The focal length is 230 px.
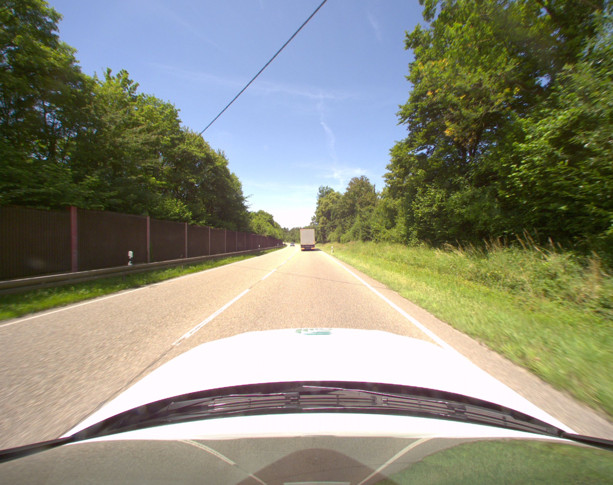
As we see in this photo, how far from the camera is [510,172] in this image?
7.86 m

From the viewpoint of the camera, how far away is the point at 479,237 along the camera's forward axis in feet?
35.1

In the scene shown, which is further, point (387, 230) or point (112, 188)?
point (387, 230)

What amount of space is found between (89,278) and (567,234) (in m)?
15.4

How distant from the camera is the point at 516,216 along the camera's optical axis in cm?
828

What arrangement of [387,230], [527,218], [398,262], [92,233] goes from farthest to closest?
1. [387,230]
2. [398,262]
3. [92,233]
4. [527,218]

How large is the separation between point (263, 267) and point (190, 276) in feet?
15.4

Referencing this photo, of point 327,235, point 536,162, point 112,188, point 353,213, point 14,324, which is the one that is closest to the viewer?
point 14,324

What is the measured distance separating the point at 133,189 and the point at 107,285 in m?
6.85

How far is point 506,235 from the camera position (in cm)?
1003

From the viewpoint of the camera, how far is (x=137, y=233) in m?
12.0

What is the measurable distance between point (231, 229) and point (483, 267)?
2534cm

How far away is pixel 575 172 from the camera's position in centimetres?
549

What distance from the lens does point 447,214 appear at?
1230cm

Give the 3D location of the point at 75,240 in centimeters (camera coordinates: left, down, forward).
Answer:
(908, -2, 883)

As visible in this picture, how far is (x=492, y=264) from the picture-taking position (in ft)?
24.9

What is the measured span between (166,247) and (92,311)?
982 cm

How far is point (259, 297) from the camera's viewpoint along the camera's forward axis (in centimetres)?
643

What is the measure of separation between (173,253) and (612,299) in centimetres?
1845

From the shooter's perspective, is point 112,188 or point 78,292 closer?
point 78,292

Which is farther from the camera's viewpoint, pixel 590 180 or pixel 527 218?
pixel 527 218

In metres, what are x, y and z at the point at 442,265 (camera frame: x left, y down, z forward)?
(-5.69, 1.04, 9.90)

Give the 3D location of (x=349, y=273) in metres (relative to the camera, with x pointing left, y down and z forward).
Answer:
(-1.83, 1.53, 10.91)
